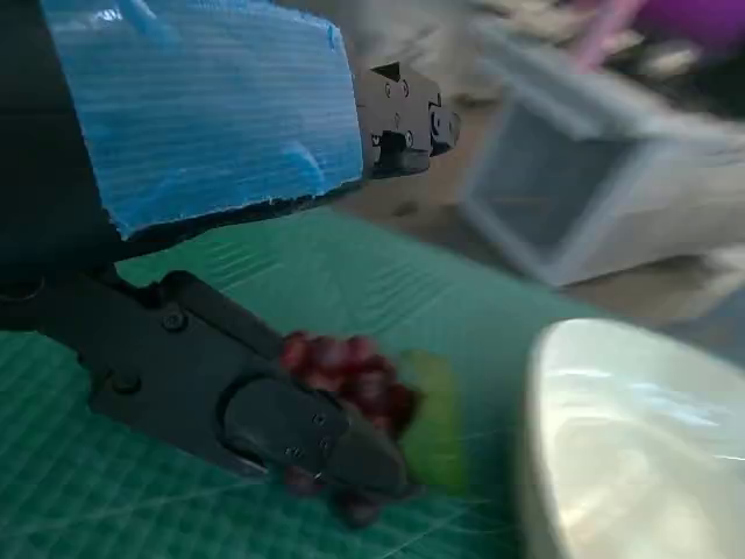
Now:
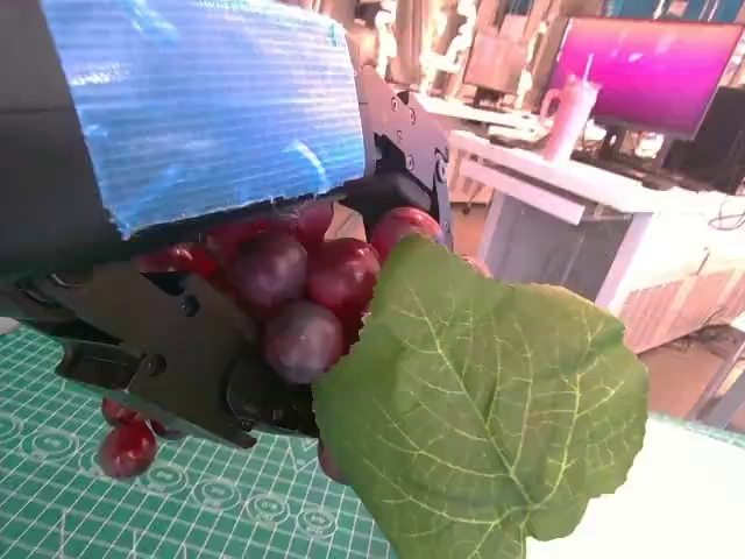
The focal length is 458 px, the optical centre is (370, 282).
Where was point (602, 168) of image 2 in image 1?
[628, 77]
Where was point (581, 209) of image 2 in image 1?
[593, 121]
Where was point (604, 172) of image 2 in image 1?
[624, 85]
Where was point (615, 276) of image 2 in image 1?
[608, 195]
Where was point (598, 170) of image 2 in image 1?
[619, 81]
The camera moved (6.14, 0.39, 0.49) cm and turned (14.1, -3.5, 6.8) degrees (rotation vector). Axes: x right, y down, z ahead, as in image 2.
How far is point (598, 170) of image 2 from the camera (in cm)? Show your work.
Same point in image 1: (619, 81)
Lens distortion: small
Without the rotation = (619, 81) rotated by (-14.1, 3.5, -6.8) degrees = (616, 173)
Disparity in x = 616 - 598 = 18 px
Pixels from centre = 616 - 370 = 246 px
Depth = (focal length · move right - pixels from centre · move ahead) / disparity = (458 · 6.14 - 246 · 0.49) / 18 = (2812.12 - 120.54) / 18 = 2691.58 / 18 = 149.5 cm
